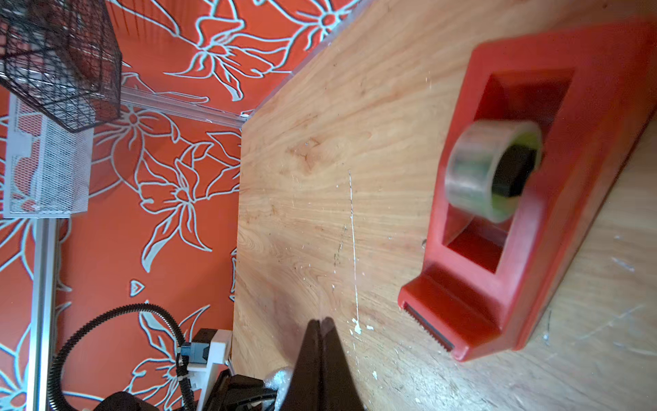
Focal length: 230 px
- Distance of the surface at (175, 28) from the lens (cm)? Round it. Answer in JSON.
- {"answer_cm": 40}
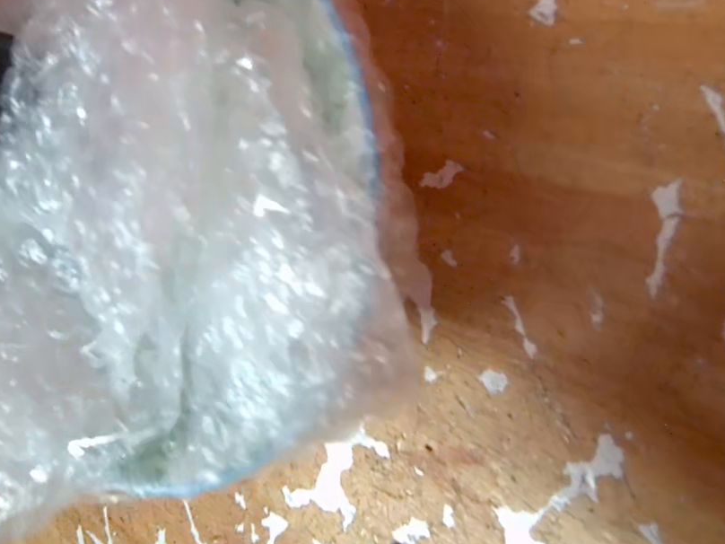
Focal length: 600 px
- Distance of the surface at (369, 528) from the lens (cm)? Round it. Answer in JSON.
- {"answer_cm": 17}
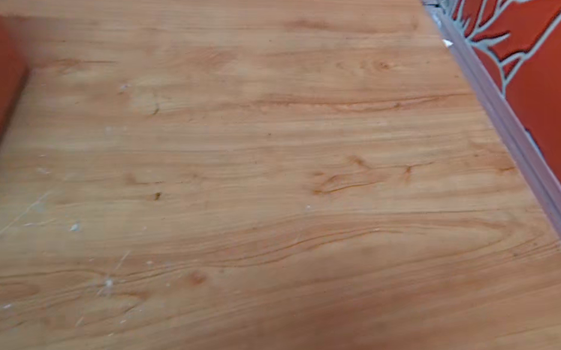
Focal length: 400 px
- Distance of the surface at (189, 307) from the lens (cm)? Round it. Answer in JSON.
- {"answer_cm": 25}
